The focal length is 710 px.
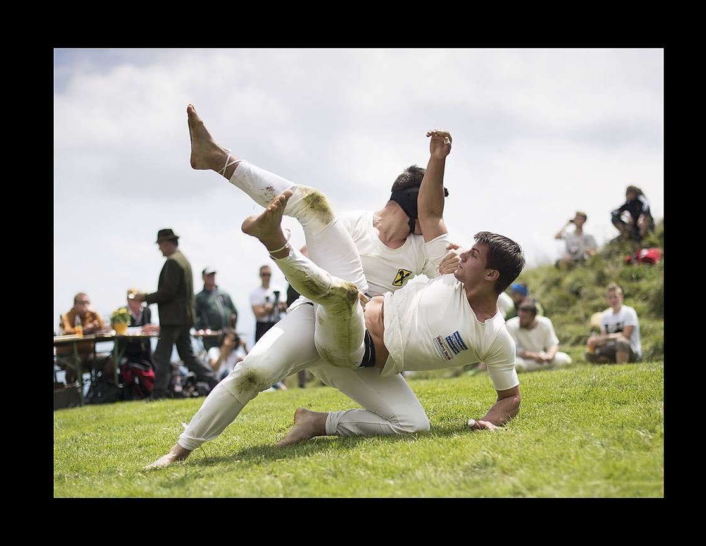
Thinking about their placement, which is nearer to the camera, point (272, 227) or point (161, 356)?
point (272, 227)

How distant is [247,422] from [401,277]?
2.29m

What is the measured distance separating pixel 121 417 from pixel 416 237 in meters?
4.97

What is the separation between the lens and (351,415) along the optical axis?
5121mm

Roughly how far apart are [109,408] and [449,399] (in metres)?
5.42

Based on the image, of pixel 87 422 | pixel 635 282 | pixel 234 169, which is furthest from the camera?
pixel 635 282

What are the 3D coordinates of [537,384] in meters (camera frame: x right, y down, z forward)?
(1.81, 1.10, 6.97)

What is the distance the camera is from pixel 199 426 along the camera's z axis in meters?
4.48

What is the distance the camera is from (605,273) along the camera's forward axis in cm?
1559

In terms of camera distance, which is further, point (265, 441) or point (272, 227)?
point (265, 441)

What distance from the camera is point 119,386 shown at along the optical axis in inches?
460

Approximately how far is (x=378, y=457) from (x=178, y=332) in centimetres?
750

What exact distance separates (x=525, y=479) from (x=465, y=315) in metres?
1.40

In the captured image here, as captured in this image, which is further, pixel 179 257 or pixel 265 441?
pixel 179 257

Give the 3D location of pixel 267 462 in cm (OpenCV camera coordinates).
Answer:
(-52, 115, 434)

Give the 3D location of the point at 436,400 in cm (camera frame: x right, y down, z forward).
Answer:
(79, 121, 675)

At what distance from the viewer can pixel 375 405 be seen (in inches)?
197

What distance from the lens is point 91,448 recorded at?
625 centimetres

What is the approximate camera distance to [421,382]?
921 centimetres

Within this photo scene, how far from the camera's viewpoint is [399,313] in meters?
4.73

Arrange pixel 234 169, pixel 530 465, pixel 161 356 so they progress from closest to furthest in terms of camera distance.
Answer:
1. pixel 530 465
2. pixel 234 169
3. pixel 161 356

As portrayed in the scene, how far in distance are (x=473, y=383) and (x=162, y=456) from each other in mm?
4001

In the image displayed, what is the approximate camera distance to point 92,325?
12047 millimetres
